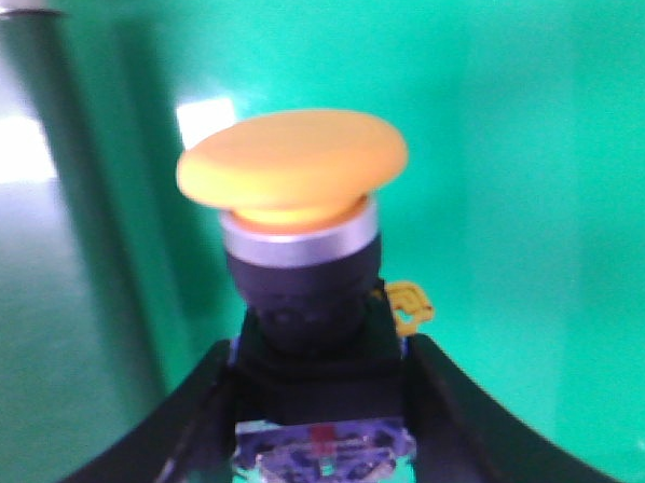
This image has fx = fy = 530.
1. Please determine how far apart the spot at pixel [629, 438] and the button seen at [293, 166] are.
A) 15 in
B) 6 in
C) 10 in
C
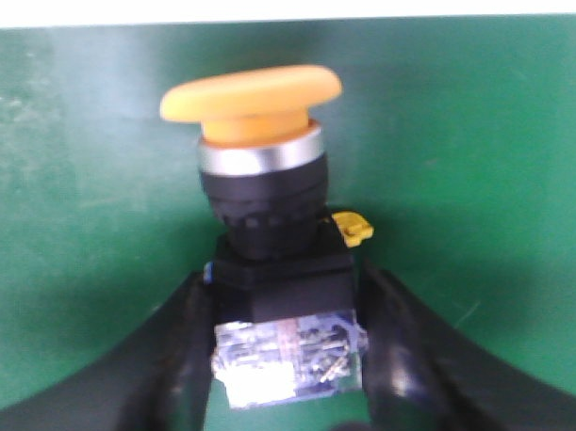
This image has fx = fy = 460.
2. Please determine how far apart the switch seen at [268, 247] and the spot at pixel [520, 115] are.
A) 5 in
B) 7 in
C) 3 in
C
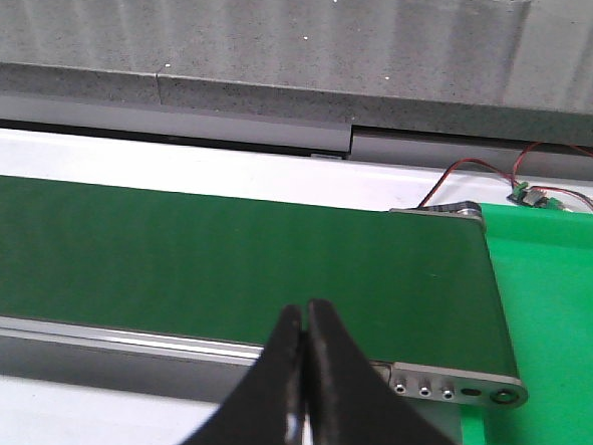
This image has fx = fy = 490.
3. Please determine how far apart the belt seen at [236, 259] and the spot at pixel [179, 246] are.
A) 2 in
B) 1 in
A
